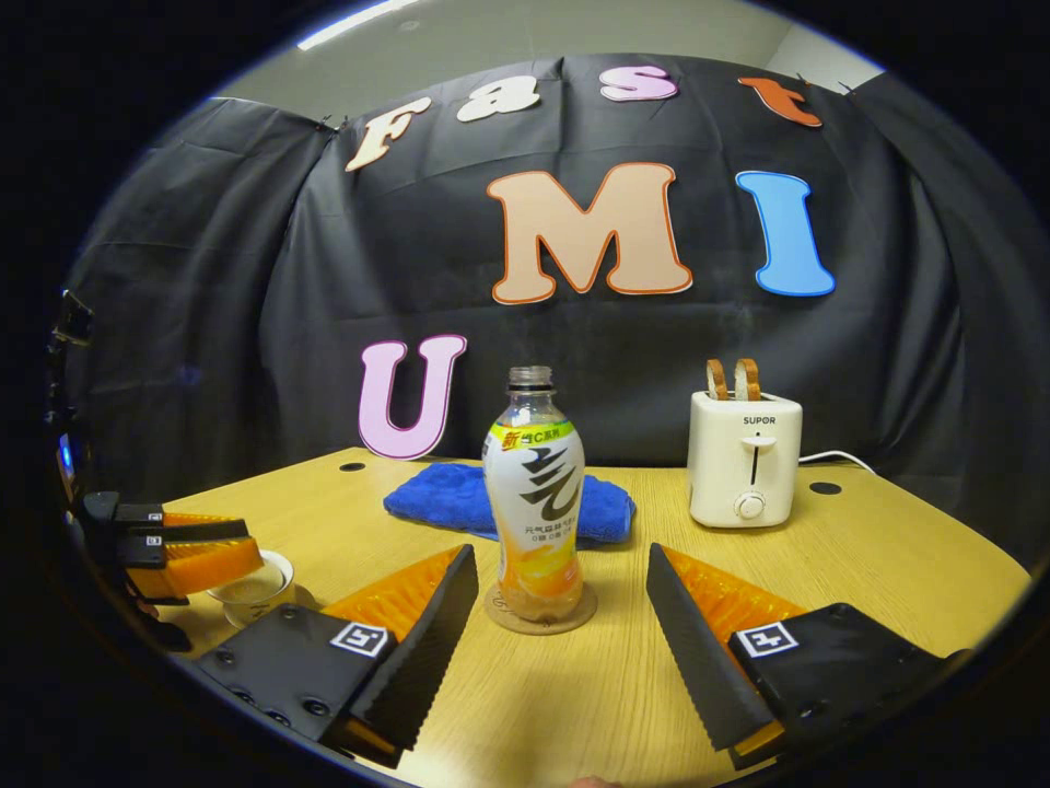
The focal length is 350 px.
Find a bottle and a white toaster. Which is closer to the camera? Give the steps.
Bottle: pixel (531, 452), depth ≈ 20.9 cm
White toaster: pixel (745, 433), depth ≈ 35.0 cm
Comparison: 20.9 < 35.0
Answer: bottle
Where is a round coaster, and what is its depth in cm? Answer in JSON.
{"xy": [497, 609], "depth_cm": 24.0}
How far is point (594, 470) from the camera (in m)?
0.685
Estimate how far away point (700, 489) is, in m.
0.385
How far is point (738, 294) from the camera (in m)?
0.601
